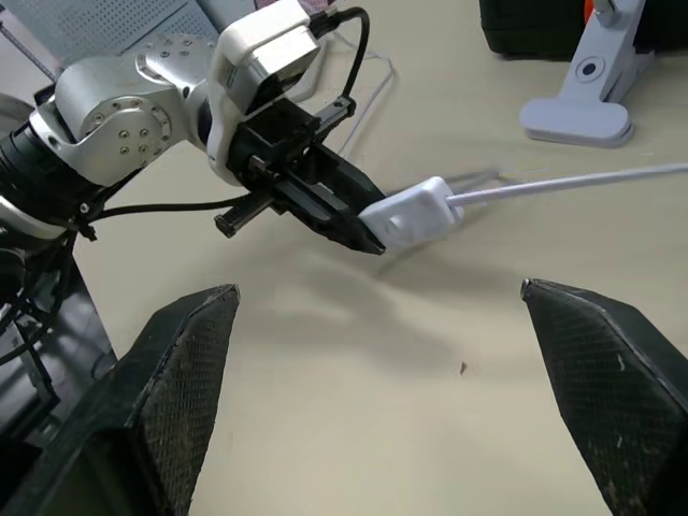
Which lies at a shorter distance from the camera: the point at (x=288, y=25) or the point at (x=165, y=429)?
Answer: the point at (x=165, y=429)
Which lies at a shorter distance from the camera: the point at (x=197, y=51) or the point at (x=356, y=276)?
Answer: the point at (x=197, y=51)
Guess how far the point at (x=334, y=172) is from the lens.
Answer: roughly 24.8 centimetres
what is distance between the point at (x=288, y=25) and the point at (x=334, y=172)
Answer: roughly 8.5 centimetres
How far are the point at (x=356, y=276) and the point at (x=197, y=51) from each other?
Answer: roughly 18.3 centimetres
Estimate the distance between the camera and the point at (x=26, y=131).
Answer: roughly 24.4 centimetres
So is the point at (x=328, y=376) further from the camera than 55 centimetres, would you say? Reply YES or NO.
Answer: NO
